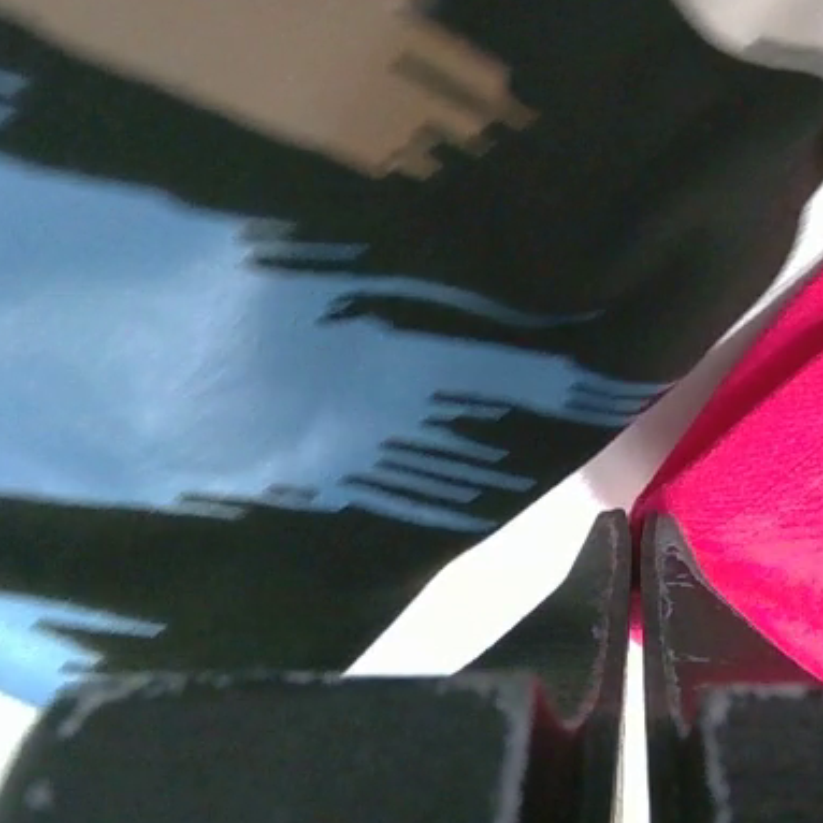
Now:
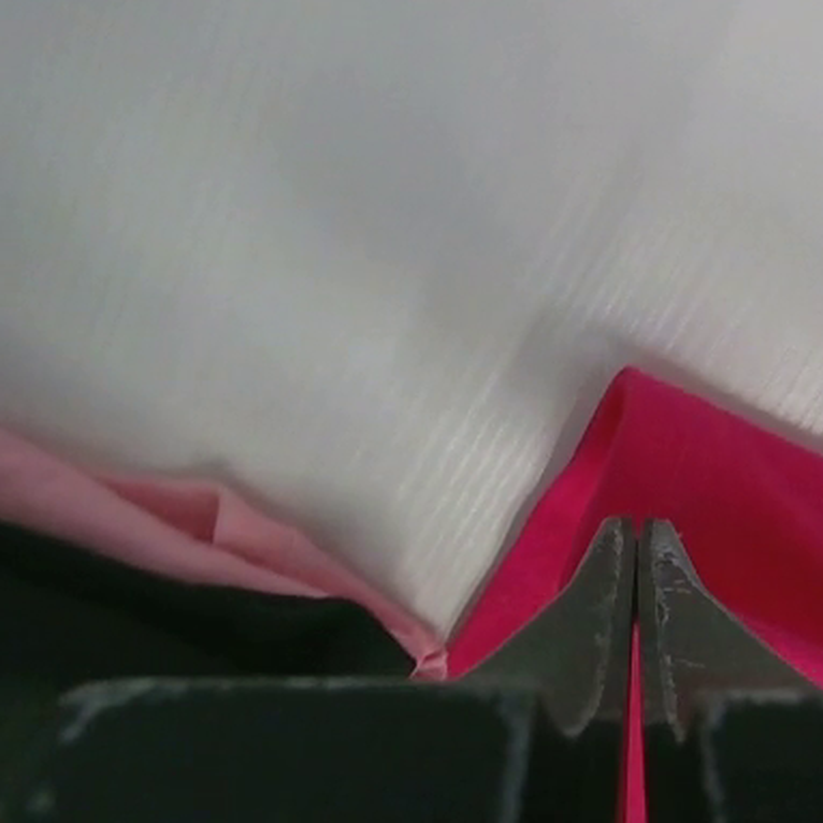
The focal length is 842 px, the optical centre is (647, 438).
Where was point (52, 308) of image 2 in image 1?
out of view
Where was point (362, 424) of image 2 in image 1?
out of view
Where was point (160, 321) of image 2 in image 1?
out of view
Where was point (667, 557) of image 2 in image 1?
on the gripper
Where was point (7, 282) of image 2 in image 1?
out of view
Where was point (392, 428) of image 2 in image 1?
out of view
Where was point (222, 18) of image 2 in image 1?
out of view
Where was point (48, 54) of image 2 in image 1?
out of view
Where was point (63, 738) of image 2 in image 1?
on the gripper
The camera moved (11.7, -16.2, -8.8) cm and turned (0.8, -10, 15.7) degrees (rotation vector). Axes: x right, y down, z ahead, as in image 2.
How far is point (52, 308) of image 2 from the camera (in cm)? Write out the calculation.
In image 1: out of view, so can't triangulate
Estimated depth ~ 17.3 cm
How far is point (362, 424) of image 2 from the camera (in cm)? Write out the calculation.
In image 1: out of view, so can't triangulate
Estimated depth ~ 18.9 cm
